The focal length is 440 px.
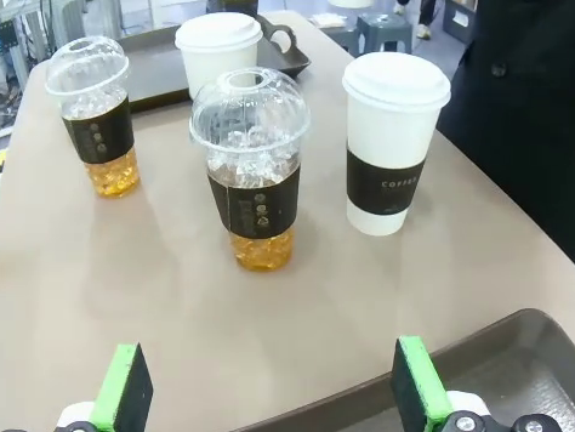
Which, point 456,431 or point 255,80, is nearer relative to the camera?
point 456,431

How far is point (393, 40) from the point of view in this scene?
226.0 cm

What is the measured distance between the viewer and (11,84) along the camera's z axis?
2.61 m

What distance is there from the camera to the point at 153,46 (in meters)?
0.79

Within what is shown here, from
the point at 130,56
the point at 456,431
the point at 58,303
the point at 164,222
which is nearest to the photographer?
the point at 456,431

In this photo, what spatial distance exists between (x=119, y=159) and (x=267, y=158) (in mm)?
221

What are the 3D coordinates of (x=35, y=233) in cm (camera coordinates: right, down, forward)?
(-28.6, 2.0, 44.2)

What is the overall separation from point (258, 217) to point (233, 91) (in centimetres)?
10.1

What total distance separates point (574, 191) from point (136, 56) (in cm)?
75.7

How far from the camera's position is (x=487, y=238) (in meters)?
0.42

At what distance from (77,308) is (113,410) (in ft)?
1.07

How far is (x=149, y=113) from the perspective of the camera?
614mm

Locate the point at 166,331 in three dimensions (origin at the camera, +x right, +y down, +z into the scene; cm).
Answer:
(-10.4, 9.8, 35.8)

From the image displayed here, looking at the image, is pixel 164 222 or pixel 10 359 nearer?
pixel 10 359

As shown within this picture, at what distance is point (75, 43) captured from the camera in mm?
384

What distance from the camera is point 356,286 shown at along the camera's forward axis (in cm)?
38.9

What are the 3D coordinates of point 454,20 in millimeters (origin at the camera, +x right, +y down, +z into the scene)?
(1318, -1579, 3111)

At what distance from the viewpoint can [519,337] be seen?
1.079 feet

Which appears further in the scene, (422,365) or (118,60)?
(118,60)

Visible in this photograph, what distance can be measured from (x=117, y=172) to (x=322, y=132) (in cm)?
26.4

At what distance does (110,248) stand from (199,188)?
122 millimetres

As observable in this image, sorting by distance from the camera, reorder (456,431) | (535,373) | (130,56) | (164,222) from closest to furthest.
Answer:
1. (456,431)
2. (535,373)
3. (164,222)
4. (130,56)

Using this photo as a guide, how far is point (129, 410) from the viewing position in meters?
0.10
